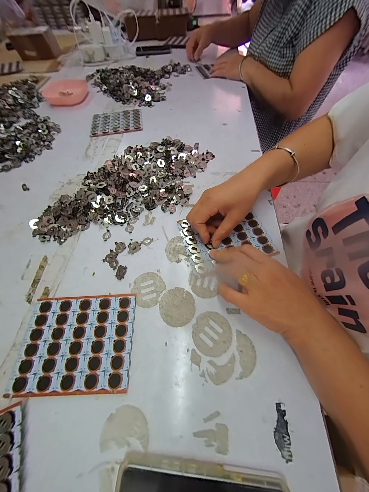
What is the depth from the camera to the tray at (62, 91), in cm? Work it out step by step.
Opposite edges: (41, 93), (88, 93)
True size parallel to the image plane ≈ 16.4 cm
Size in pixels = 88 - 41 = 47 px
Focal length ≈ 160 px
Depth = focal length · true size / size in pixels = 160 · 16.4 / 47 = 55.8 cm
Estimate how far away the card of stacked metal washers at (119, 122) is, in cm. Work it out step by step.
Opposite edges: (91, 126), (141, 119)
True size parallel to the image plane ≈ 15.3 cm
Size in pixels = √((141 - 91)² + (126 - 119)²) = 50 px
Depth = focal length · true size / size in pixels = 160 · 15.3 / 50 = 49.0 cm
